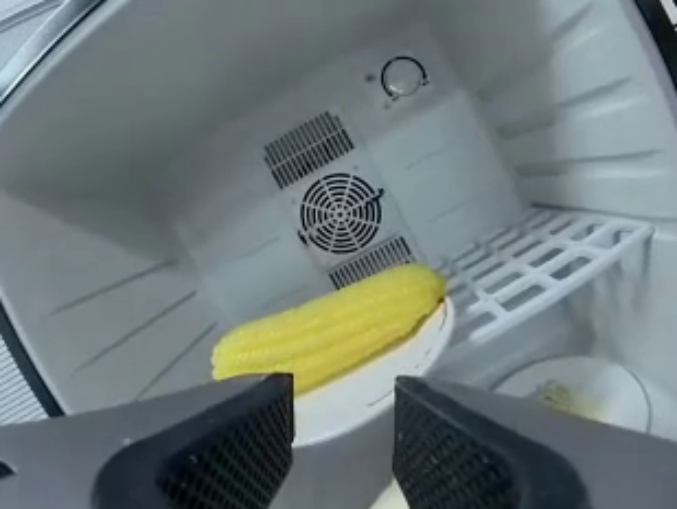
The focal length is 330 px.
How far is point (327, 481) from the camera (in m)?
0.291
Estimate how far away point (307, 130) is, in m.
0.315
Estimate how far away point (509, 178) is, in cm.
30.1
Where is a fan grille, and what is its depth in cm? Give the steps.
Pixel: (347, 211)
Opposite edges: (303, 199), (379, 229)
Apparent size = √((379 - 303)² + (229 - 199)²) = 82 px
Actual size ≈ 8.0 cm
Depth = focal length × actual size / apparent size = 330 × 8.0 / 82 = 32.2 cm
